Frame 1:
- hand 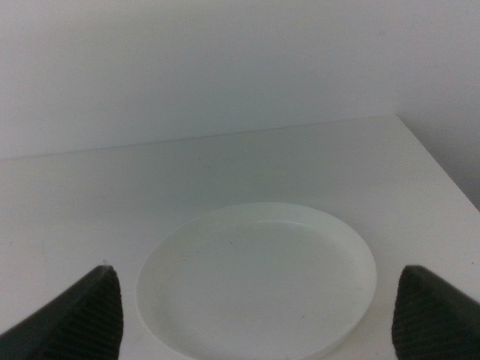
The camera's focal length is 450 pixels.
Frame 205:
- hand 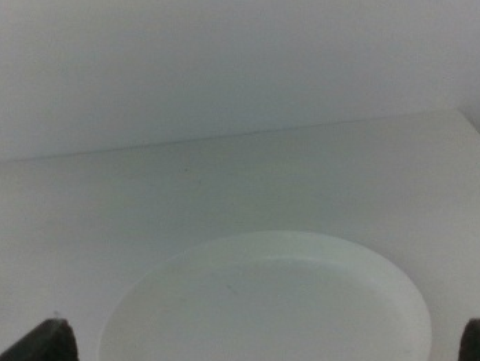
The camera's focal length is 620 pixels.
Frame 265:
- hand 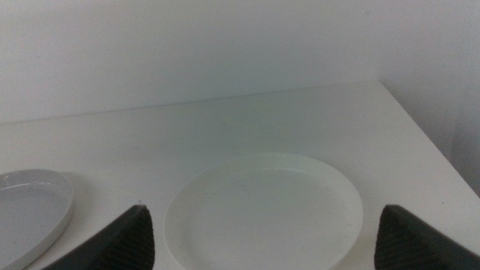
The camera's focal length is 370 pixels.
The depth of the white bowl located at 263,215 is 366 mm.
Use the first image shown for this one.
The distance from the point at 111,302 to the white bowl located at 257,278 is 267 mm.
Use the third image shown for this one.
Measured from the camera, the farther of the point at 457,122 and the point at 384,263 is the point at 457,122.
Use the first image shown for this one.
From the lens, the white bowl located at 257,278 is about 367 mm away.
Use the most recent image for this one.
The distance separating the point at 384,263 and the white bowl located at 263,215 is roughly 258 mm.
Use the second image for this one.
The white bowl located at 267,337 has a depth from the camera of 362 mm.
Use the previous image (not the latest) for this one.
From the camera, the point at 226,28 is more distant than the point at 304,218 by 109 mm.
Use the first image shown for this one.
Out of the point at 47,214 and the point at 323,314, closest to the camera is the point at 323,314.
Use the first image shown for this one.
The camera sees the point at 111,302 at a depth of 109 mm.
